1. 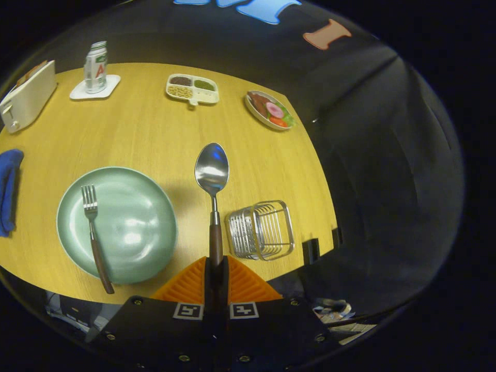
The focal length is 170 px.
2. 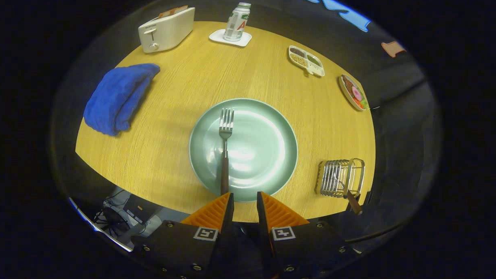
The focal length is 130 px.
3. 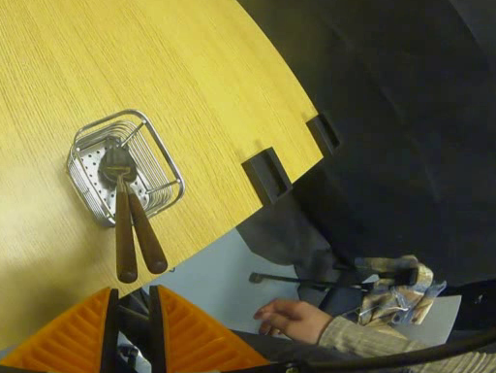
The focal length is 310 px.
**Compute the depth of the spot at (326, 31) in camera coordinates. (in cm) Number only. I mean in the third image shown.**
68.4

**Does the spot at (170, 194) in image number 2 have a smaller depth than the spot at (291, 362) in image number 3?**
No

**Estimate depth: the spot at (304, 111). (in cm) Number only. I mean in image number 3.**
57.6

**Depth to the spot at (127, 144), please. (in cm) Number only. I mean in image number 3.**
33.2

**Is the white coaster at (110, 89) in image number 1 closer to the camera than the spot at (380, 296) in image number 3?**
Yes

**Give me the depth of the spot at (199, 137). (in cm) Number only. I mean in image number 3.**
41.9

